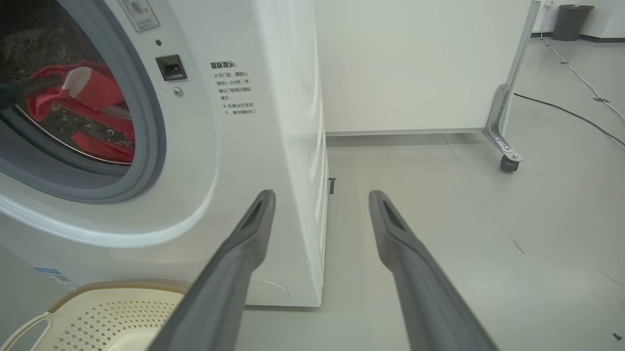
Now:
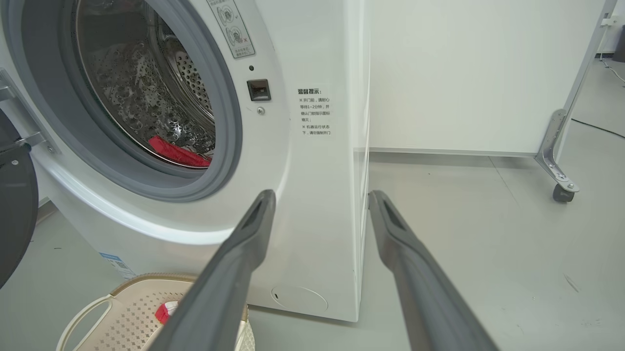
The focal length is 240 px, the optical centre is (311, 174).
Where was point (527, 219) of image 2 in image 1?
[477, 190]
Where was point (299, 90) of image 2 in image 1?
[211, 64]
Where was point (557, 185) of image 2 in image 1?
[504, 156]
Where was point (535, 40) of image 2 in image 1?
[477, 17]
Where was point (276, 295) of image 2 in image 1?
hidden
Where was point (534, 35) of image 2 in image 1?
[476, 12]
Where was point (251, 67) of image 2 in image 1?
[158, 41]
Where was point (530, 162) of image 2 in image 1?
[479, 136]
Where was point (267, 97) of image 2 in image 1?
[182, 75]
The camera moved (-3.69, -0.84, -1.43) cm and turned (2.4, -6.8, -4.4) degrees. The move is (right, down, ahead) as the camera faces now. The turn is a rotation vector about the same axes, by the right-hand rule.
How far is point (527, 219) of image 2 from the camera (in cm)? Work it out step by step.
In image 1: (477, 190)
Lens distortion: too large to triangulate
Depth by eye ≈ 62.6 cm
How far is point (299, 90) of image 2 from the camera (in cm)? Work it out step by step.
In image 1: (211, 64)
Lens distortion: small
With the camera's turn undone = (211, 64) rotated by (-2.4, 6.8, 4.4) degrees = (252, 74)
Shift in x = 252 - 299 = -47 px
Pixels from centre = 252 - 311 = -59 px
Depth = (focal length × move right - pixels from centre × move ahead) / shift = (240 × (-3.69) - (-59) × (-1.43)) / (-47) = (-885.6 - 84.37) / (-47) = -969.97 / (-47) = 20.6 cm
